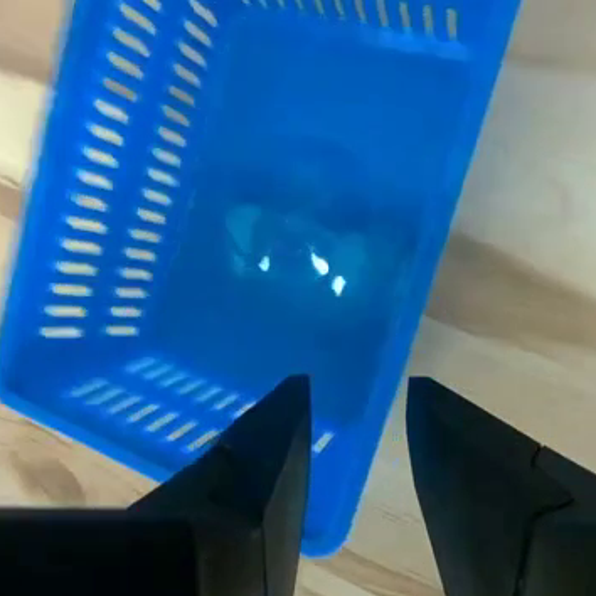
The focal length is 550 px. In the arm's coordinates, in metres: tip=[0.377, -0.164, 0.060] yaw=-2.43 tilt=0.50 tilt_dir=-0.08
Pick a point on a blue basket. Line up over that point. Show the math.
Blue basket: at (265, 125)
Going straight down, the gripper lands at: (395, 387)
Gap right in the image ≈ -0.059 m
Gap up in the image ≈ 0.085 m
Image right, in the arm's axes = (cos(yaw), sin(yaw)) = (cos(-2.43), sin(-2.43)) = (-0.757, -0.653)
Image up, in the arm's axes = (-sin(yaw), cos(yaw)) = (0.653, -0.757)
Move = gap right × image right + gap up × image up = -0.059 × (-0.757, -0.653) + 0.085 × (0.653, -0.757) = (0.100, -0.026) m
New position = tip + move = (0.377, -0.164) + (0.100, -0.026) = (0.477, -0.190) m
Length of the move = √(0.100² + (-0.026)²) = 0.103 m
Lined up to begin with (within 0.02 m)? 0.103 ≥ 0.02, so no
